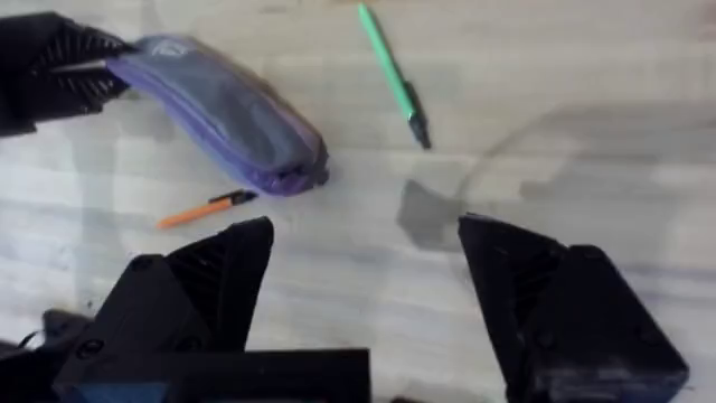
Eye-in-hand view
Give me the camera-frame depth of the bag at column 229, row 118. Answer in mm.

roughly 350 mm

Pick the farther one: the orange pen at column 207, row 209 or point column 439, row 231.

the orange pen at column 207, row 209

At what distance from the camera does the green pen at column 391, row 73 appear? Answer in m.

roughly 0.358 m

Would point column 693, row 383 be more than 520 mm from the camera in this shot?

nope

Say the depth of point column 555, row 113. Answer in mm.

roughly 325 mm

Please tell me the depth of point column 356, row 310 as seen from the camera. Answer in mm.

roughly 409 mm

